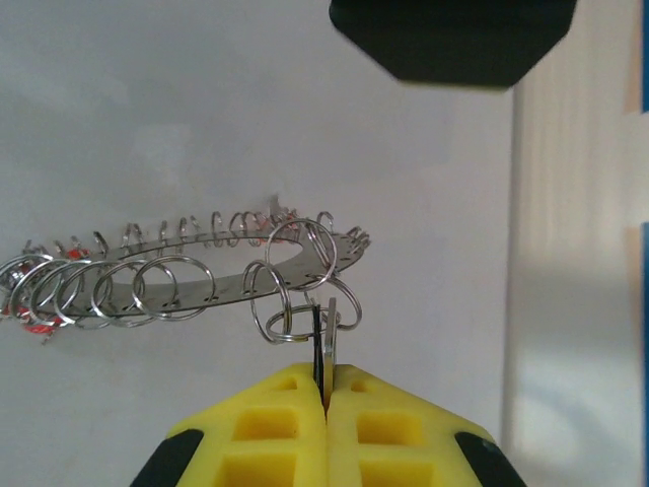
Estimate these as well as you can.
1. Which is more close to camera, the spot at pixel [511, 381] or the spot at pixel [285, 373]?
The spot at pixel [285, 373].
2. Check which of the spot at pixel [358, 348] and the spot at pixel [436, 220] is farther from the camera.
The spot at pixel [436, 220].
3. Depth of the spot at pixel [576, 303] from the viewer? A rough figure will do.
Around 0.46 meters.
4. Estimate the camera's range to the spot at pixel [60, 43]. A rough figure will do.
Around 0.22 meters.
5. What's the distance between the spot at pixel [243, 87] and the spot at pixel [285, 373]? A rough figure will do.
Around 0.25 meters.
